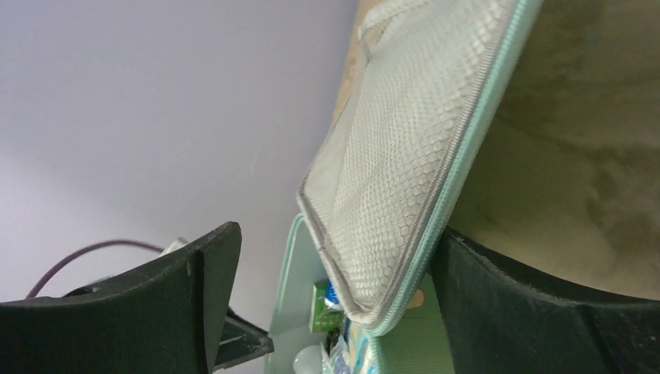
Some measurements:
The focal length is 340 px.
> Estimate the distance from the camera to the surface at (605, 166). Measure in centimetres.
About 15.4 cm.
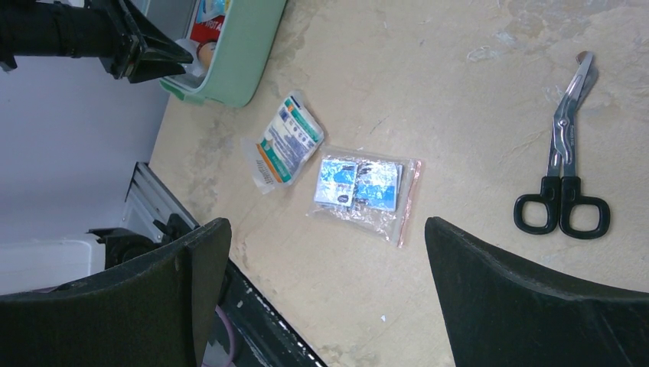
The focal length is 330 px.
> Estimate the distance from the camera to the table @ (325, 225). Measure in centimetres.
About 40.3 cm.
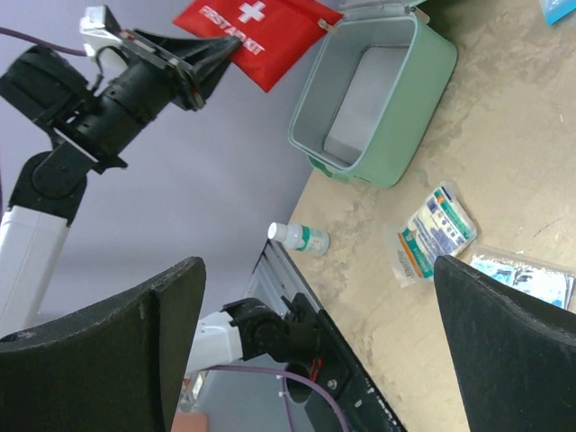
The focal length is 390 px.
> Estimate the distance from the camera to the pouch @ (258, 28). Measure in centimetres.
About 48.3 cm.
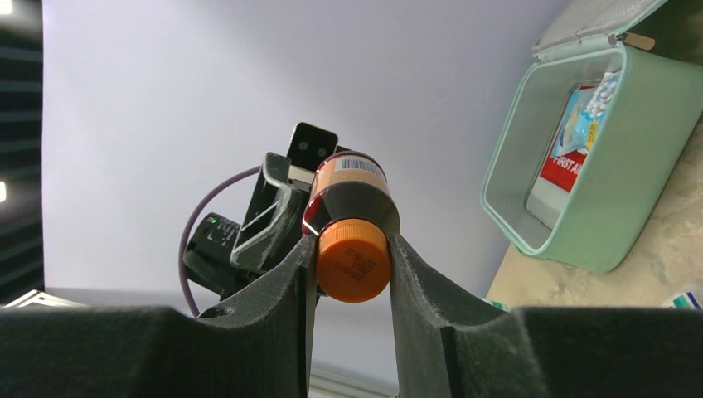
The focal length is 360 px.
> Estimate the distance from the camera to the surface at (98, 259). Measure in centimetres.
About 78.1 cm.
